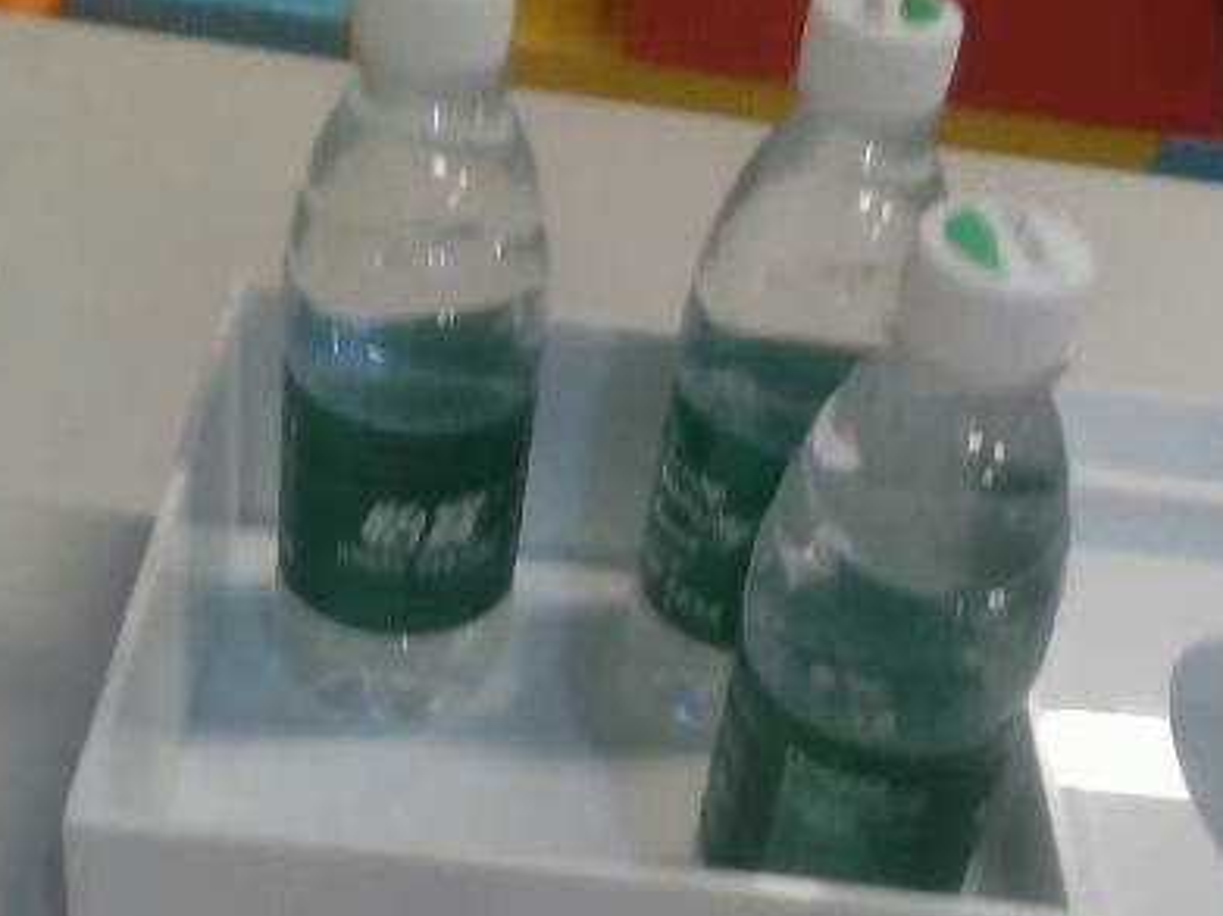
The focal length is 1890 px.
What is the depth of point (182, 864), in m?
0.353
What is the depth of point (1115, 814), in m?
0.391
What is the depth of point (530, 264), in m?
0.415
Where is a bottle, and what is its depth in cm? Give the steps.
Location: (417, 239)
Edge pixels: (287, 325), (541, 333)
Apparent size = √((541 − 287)² + (333 − 325)²) = 254 px
True size ≈ 5.6 cm
Depth = focal length × true size / apparent size = 1890 × 5.6 / 254 = 41.7 cm
